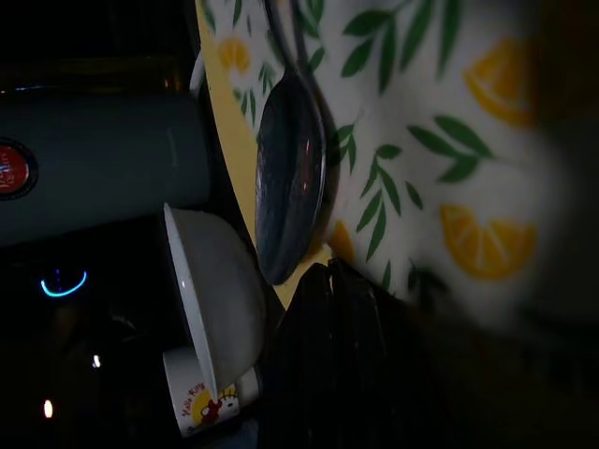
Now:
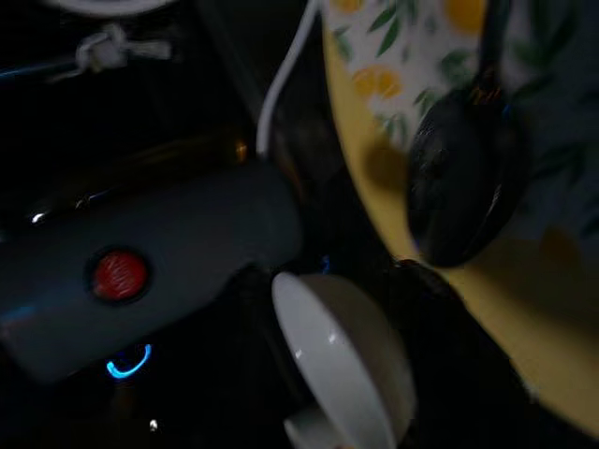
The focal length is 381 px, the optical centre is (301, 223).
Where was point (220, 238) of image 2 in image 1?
[118, 155]
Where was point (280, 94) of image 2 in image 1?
hidden
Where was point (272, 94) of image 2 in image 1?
hidden
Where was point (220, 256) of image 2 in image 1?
[115, 174]
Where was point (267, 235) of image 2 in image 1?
[171, 165]
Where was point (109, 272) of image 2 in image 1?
out of view
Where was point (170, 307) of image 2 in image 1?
[51, 214]
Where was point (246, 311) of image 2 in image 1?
on the gripper
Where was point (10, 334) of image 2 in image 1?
out of view
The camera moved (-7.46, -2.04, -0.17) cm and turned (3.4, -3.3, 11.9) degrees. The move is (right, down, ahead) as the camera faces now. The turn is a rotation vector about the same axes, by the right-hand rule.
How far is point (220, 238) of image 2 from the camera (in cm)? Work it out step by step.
Same point in image 1: (118, 155)
Lens distortion: small
With the camera's turn undone = (118, 155) rotated by (-3.4, 3.3, -11.9) degrees = (138, 215)
Disparity in x = 138 - 220 = -82 px
Pixels from centre = 138 - 301 = -163 px
Depth = (focal length * move right - pixels from centre * move ahead) / disparity = (381 * (-7.46) - (-163) * (-0.17)) / (-82) = (-2842.26 - 27.71) / (-82) = -2869.97 / (-82) = 35.0 cm
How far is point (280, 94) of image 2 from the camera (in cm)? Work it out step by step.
Same point in image 1: hidden, so can't triangulate
Depth by eye ~ 39.3 cm
